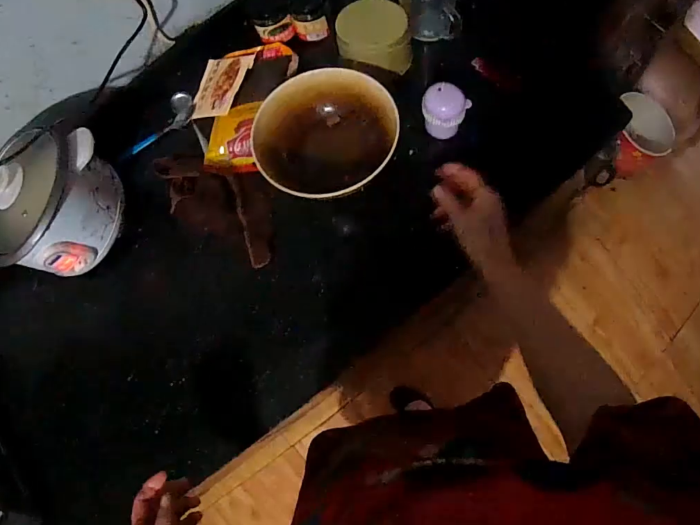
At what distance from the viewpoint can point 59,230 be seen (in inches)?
17.57

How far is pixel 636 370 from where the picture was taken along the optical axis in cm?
114.0

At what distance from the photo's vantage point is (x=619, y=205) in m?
1.277

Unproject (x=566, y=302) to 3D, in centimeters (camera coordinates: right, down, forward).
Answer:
(70.5, 12.0, 126.6)

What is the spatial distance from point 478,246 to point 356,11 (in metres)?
0.352

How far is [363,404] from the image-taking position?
1.181 m

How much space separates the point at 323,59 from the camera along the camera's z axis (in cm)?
69.8

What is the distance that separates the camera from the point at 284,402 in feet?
1.683

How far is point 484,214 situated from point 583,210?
3.682ft

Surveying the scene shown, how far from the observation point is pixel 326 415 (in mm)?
1241

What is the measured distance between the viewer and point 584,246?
1318 millimetres

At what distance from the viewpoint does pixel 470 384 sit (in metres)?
1.198

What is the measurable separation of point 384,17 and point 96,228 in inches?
18.65

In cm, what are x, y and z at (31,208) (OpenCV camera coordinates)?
(-38.6, -7.4, 41.4)

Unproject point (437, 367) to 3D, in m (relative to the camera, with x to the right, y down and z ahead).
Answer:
(0.249, 0.294, 1.172)
